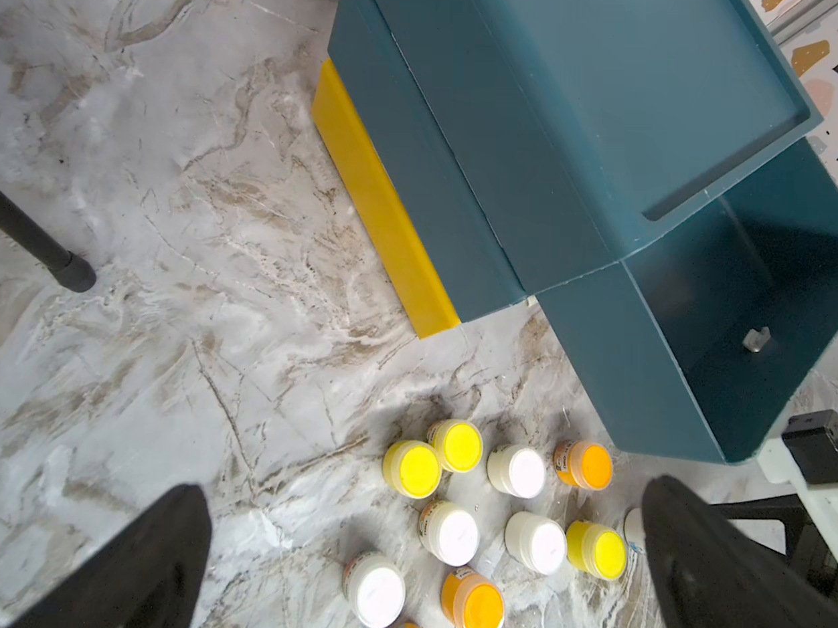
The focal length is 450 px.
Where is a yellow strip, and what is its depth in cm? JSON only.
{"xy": [358, 162], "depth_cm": 33.3}
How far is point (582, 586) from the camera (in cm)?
35.8
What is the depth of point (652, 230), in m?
0.174
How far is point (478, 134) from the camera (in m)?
0.215
